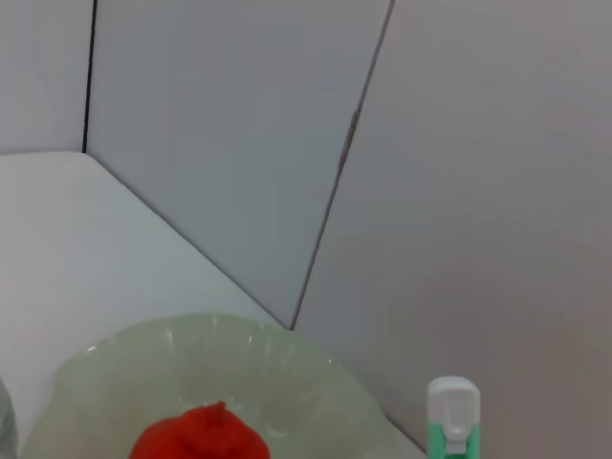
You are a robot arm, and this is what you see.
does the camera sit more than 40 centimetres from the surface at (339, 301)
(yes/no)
Yes.

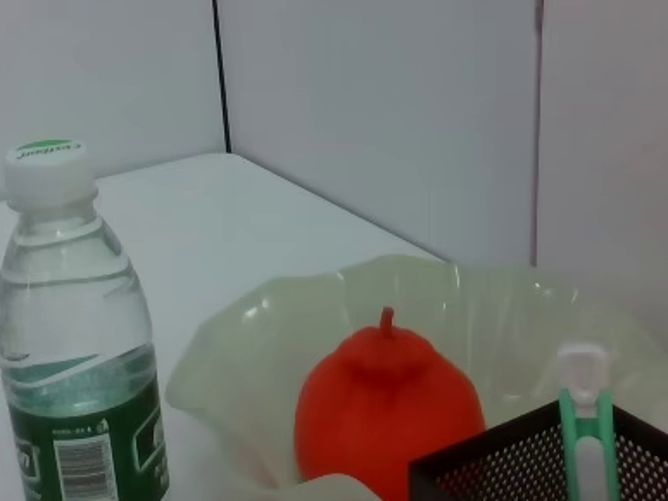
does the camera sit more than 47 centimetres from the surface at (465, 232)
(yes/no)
Yes.

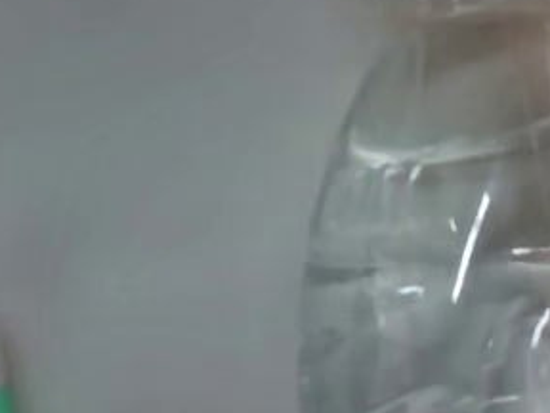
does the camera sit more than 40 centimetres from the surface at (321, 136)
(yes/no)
No.

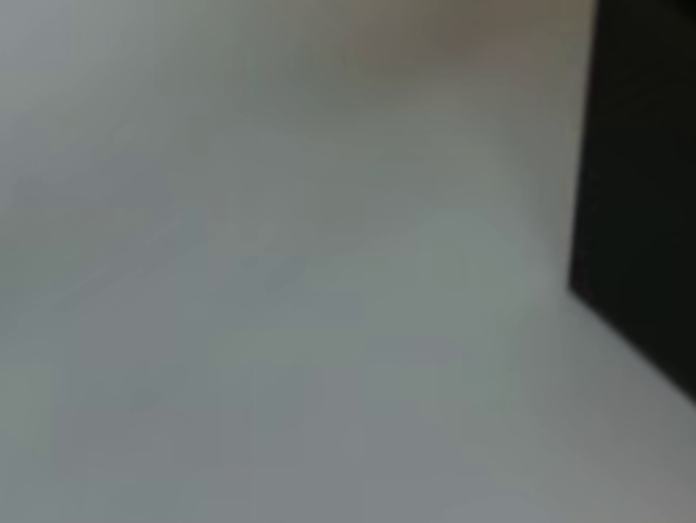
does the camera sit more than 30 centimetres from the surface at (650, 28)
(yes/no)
No.

